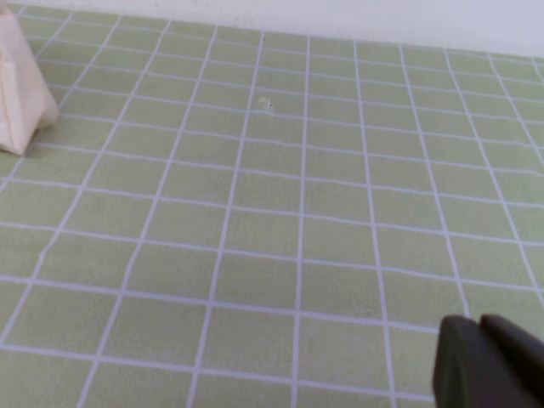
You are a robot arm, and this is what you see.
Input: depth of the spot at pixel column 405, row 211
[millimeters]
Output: Close to 362 millimeters.
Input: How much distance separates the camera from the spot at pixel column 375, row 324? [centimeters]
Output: Its depth is about 28.8 centimeters.
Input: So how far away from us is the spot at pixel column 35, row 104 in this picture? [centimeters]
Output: Somewhere near 35.9 centimeters.
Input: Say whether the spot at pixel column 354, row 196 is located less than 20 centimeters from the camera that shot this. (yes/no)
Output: No.
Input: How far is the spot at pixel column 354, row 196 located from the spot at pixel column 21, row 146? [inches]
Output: About 9.1 inches apart.
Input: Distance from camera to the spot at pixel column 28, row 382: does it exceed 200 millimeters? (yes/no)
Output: Yes.
